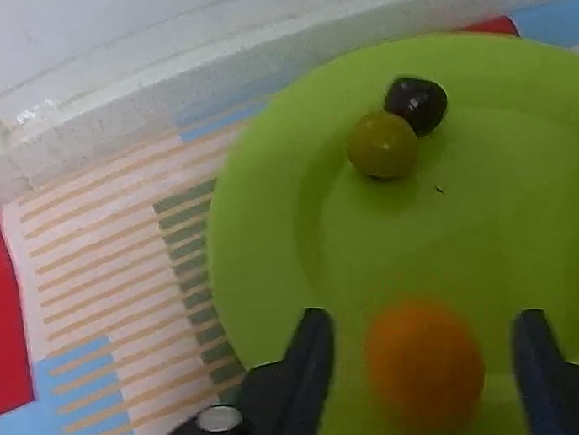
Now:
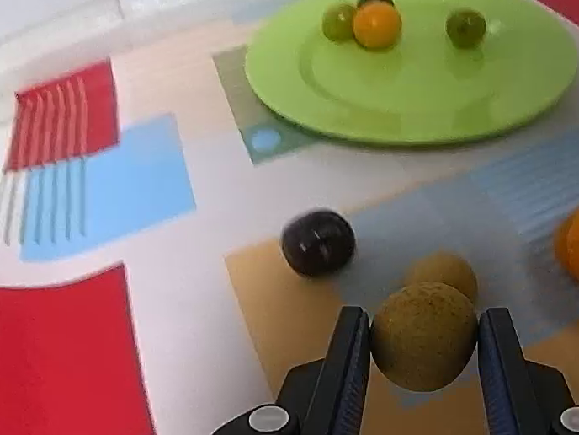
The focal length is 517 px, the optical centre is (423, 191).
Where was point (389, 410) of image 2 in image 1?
out of view
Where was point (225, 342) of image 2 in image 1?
out of view
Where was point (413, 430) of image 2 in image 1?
out of view
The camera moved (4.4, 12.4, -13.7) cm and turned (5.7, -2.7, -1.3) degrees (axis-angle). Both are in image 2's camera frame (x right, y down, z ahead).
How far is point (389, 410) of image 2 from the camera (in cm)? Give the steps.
Match in image 1: out of view, so can't triangulate
Depth by eye ≈ 17.6 cm
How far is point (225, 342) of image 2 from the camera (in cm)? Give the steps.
Match in image 1: out of view, so can't triangulate
Depth by eye ≈ 19.4 cm
